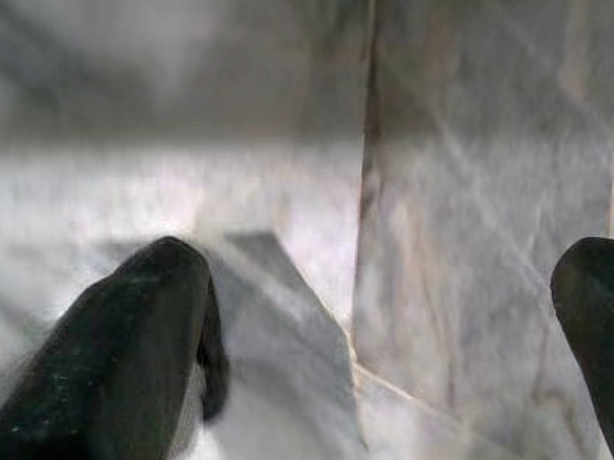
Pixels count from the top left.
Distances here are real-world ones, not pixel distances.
| range the spot at [293, 428] to the spot at [207, 220] | 255 millimetres |
| the spot at [284, 405] z-depth | 636 millimetres |
| the spot at [207, 220] depth value | 635 millimetres |
| the spot at [506, 118] camera distance | 658 millimetres |
